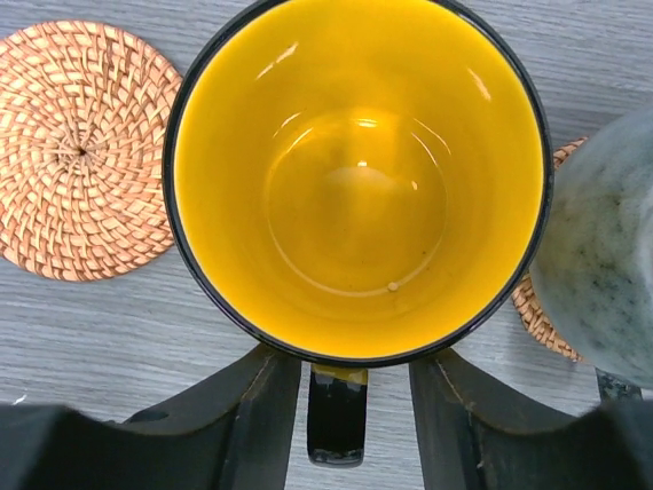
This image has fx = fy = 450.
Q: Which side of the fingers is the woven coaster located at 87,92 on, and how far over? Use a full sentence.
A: In the left-right direction, the woven coaster located at 87,92 is displaced from the claw by 0.110 m to the left.
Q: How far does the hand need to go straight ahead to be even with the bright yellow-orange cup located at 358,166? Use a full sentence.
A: Counting only the direction the gripper points, the bright yellow-orange cup located at 358,166 is ahead of the jaw tips by 0.043 m.
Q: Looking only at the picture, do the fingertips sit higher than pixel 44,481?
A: Yes.
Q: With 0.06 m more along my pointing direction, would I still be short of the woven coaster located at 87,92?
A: yes
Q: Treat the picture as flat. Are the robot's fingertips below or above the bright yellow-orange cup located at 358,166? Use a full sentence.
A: The robot's fingertips appear below the bright yellow-orange cup located at 358,166 in the picture.
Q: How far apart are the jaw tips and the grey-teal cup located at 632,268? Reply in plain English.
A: Straight-line range from the fingertips to the grey-teal cup located at 632,268: 0.082 m.
